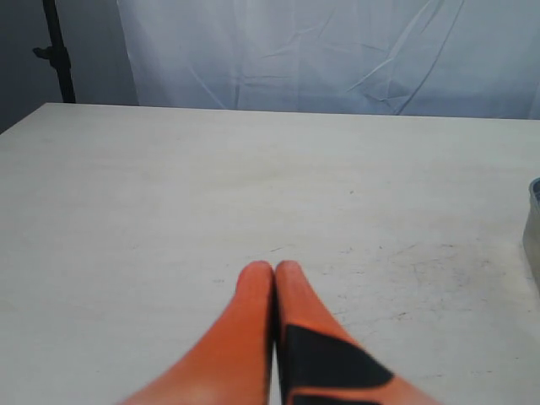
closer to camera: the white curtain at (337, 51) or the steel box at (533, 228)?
the steel box
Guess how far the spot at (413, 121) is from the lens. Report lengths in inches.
approx. 26 in
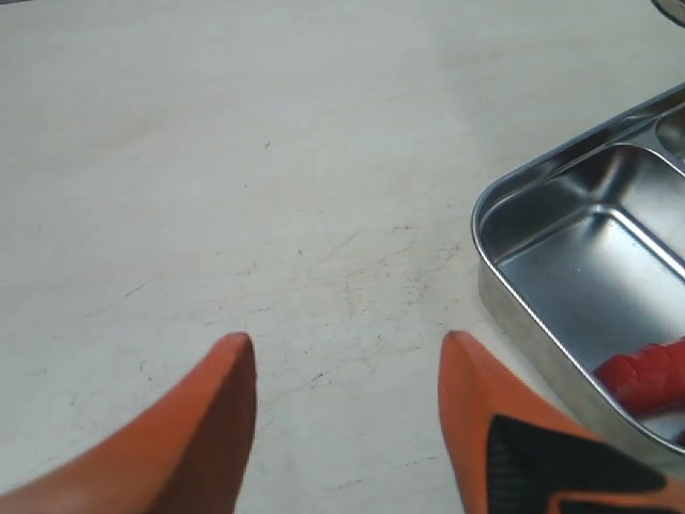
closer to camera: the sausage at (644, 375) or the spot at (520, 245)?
the sausage at (644, 375)
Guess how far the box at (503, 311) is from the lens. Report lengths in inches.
approx. 10 in
